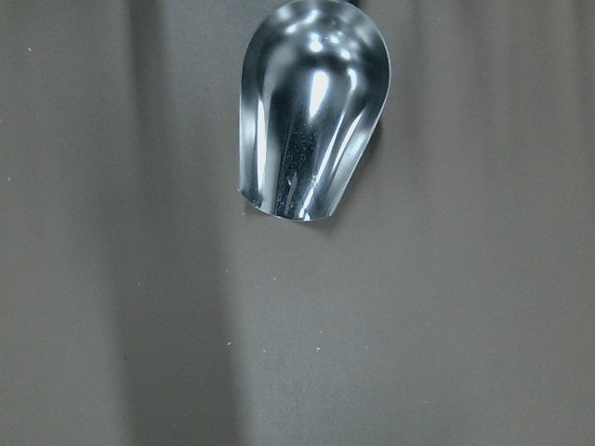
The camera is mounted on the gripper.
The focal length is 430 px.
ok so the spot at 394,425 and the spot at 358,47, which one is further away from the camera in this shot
the spot at 394,425

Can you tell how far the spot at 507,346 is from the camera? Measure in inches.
12.9 inches

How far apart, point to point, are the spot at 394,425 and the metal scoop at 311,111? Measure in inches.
9.6 inches

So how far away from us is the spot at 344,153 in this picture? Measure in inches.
11.7 inches

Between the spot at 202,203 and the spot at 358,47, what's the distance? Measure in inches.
6.1 inches

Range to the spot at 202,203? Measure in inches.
12.6 inches

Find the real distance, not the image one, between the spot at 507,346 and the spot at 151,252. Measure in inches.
11.0 inches

